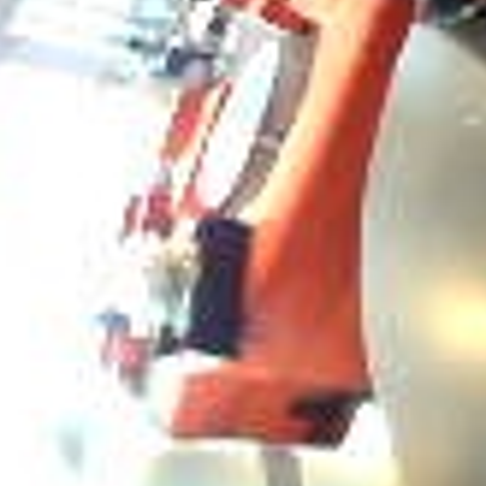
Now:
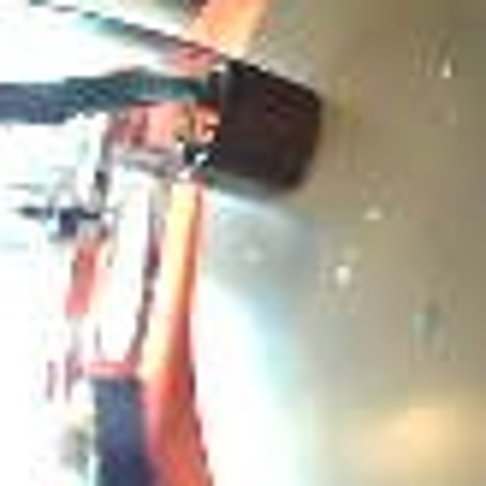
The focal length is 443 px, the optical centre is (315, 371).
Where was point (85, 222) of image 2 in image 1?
[196, 64]
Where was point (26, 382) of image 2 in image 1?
[107, 209]
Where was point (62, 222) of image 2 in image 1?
[169, 60]
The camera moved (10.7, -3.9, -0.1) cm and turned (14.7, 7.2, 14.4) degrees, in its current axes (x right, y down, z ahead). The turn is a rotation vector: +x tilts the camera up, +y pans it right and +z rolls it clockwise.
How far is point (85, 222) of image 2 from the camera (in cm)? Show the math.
Same point in image 1: (196, 64)
Lens distortion: too large to triangulate
Depth by eye ≈ 437.7 cm
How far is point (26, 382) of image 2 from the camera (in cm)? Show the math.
Same point in image 1: (107, 209)
Lens distortion: too large to triangulate
Depth by eye ≈ 441.6 cm
